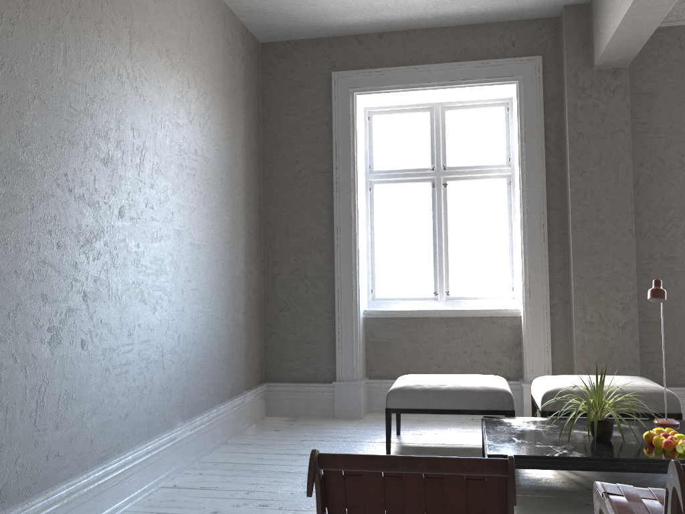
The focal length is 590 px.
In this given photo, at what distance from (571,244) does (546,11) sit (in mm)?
1898

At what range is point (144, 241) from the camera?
130 inches

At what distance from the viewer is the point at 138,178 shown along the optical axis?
3.27m

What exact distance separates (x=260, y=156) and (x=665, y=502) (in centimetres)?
442

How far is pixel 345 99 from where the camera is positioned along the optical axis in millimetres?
5116

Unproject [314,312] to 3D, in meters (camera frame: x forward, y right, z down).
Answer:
(5.11, -0.47, 0.48)

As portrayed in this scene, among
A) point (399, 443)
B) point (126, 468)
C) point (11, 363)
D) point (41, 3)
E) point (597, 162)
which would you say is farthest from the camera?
point (597, 162)

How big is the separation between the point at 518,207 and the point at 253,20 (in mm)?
2677

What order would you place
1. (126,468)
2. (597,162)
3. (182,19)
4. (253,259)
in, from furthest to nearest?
(253,259), (597,162), (182,19), (126,468)

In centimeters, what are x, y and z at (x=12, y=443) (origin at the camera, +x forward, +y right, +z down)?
(233, -140, 73)

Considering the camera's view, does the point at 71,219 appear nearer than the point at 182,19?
Yes

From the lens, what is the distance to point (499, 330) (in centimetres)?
506

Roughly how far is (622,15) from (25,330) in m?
3.73

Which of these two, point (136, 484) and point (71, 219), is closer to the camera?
point (71, 219)

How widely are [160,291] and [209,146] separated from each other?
1.22m

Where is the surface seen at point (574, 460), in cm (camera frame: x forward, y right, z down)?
(282, 99, 97)

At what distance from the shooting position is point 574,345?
15.0ft

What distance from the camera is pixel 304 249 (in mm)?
5150

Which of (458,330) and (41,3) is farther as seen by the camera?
(458,330)

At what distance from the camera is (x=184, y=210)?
379 cm

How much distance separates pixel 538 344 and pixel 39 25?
3.94 metres

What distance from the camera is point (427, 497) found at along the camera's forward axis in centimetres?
153

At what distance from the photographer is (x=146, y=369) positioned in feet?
10.8
